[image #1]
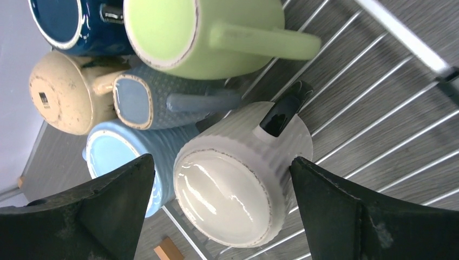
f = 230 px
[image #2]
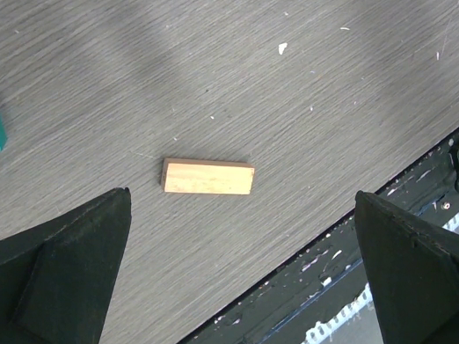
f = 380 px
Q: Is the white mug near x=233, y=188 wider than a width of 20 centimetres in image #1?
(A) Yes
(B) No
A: B
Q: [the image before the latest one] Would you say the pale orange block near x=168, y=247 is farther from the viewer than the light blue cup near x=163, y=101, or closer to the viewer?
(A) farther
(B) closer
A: A
